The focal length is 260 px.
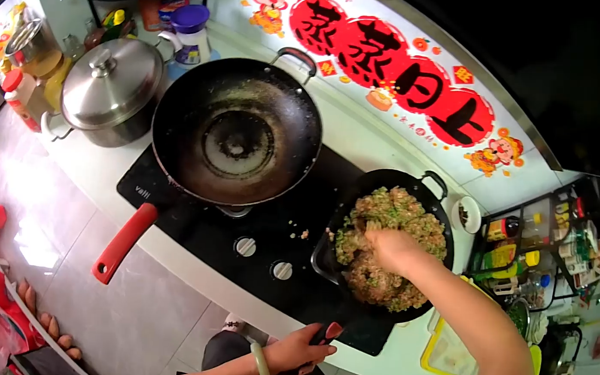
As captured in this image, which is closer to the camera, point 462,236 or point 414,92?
point 414,92

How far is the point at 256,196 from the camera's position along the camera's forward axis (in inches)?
19.74

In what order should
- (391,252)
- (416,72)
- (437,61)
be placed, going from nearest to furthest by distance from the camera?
1. (391,252)
2. (437,61)
3. (416,72)

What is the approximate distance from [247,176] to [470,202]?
691mm

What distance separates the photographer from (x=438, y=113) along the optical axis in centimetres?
57.3

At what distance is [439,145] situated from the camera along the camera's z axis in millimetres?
655

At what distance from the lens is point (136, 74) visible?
0.420m

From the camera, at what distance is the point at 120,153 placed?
19.86 inches

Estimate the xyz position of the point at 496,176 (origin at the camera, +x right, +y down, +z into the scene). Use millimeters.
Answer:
(665, -29, 706)

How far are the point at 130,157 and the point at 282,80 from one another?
393 millimetres

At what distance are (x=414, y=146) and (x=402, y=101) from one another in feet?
0.512

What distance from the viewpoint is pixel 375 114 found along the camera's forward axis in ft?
2.255

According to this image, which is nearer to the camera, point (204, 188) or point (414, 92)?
point (204, 188)

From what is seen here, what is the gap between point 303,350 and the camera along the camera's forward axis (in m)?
0.340

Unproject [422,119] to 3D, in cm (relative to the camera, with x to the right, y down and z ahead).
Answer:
(31.9, -17.3, 61.8)

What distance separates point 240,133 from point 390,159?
0.434m

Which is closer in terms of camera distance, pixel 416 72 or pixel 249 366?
pixel 249 366

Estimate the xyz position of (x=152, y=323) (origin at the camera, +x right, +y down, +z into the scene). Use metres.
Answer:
(-0.747, 0.714, 1.075)

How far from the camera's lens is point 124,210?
1.618 feet

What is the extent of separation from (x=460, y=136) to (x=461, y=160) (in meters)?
0.083

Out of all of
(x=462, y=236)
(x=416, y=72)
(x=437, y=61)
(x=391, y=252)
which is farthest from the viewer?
(x=462, y=236)

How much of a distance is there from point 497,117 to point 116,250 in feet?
2.597

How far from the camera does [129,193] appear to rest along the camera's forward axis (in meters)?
0.495
